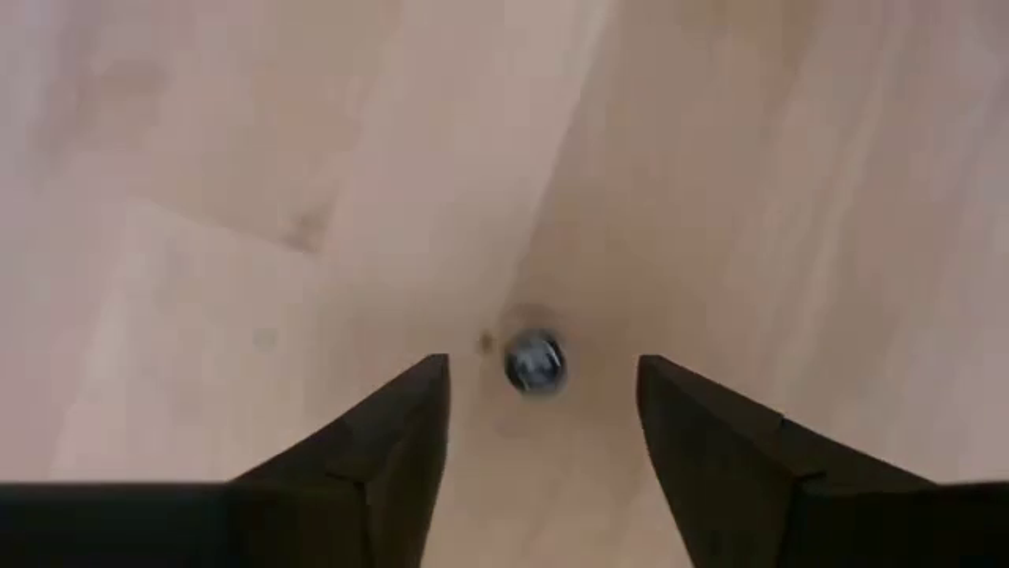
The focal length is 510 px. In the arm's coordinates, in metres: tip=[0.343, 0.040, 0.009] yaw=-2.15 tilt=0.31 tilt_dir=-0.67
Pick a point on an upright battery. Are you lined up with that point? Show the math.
Upright battery: pixel (536, 362)
Spot straight below the gripper: (551, 370)
Error right in the image ~ -0.004 m
Error up in the image ~ 0.002 m
Image right, in the arm's axes = (cos(yaw), sin(yaw)) = (cos(-2.15), sin(-2.15)) = (-0.547, -0.837)
Image up, in the arm's axes = (-sin(yaw), cos(yaw)) = (0.837, -0.547)
Move = error right * image right + error up * image up = -0.004 * (-0.547, -0.837) + 0.002 * (0.837, -0.547) = (0.004, 0.002) m
Target = tip + move = (0.343, 0.040) + (0.004, 0.002) = (0.347, 0.042) m
Distance to move = sqrt(0.004**2 + 0.002**2) = 0.004 m
Lined up (within 0.02 m)? 0.004 < 0.02, so yes
